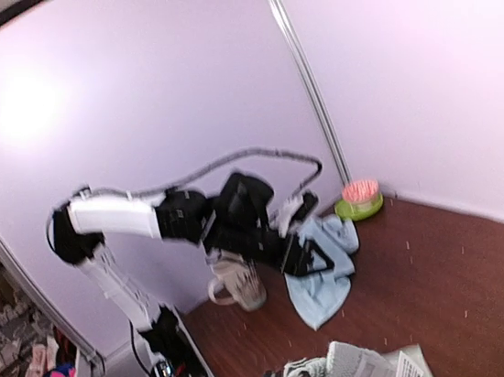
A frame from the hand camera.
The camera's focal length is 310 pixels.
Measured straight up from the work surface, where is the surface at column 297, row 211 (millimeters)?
259 mm
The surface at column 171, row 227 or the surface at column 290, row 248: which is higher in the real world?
The surface at column 171, row 227
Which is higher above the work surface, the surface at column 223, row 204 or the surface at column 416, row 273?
The surface at column 223, row 204
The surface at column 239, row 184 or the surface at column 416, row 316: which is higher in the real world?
The surface at column 239, row 184
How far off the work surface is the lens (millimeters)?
491 mm
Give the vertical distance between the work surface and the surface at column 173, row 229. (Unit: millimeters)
338 mm
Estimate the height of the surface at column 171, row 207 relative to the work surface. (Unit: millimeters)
367 mm
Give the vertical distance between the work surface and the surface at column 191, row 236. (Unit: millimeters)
318 mm
